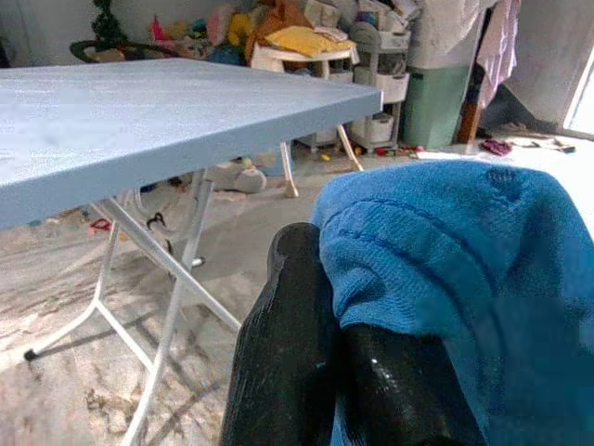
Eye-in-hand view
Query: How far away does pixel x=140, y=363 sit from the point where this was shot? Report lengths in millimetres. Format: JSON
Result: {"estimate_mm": 1035}
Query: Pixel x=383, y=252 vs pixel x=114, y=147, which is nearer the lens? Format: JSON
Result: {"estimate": "pixel x=383, y=252"}
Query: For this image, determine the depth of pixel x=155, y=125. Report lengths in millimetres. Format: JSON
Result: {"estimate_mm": 515}
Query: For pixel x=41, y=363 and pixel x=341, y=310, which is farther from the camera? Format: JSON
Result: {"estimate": "pixel x=41, y=363"}
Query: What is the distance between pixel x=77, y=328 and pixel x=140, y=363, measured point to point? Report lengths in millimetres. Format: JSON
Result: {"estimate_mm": 267}
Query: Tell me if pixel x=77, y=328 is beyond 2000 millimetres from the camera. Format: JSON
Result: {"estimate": false}
